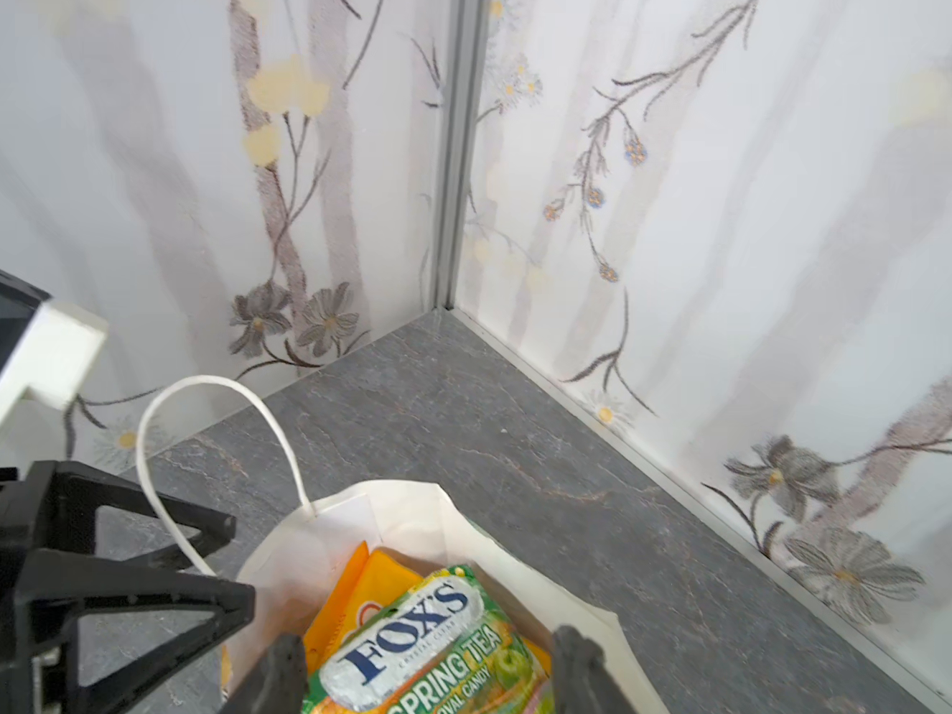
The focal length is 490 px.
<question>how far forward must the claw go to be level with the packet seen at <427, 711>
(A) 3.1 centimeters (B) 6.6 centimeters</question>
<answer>B</answer>
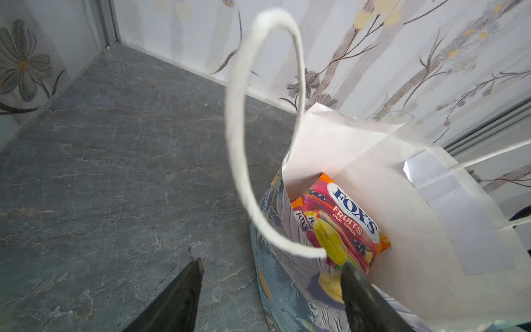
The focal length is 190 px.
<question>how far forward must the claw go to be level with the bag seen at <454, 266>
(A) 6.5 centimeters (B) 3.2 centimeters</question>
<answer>A</answer>
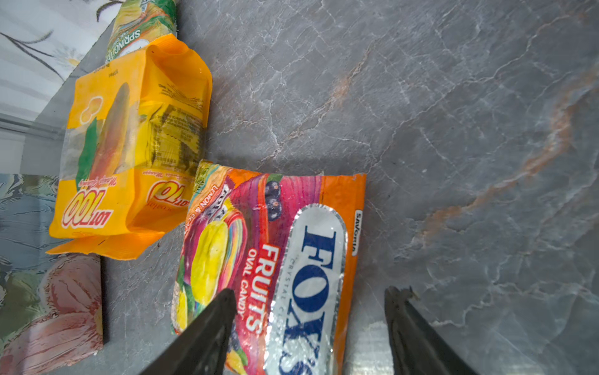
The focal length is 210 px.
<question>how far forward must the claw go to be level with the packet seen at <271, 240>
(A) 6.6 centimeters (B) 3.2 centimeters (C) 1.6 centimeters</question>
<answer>B</answer>
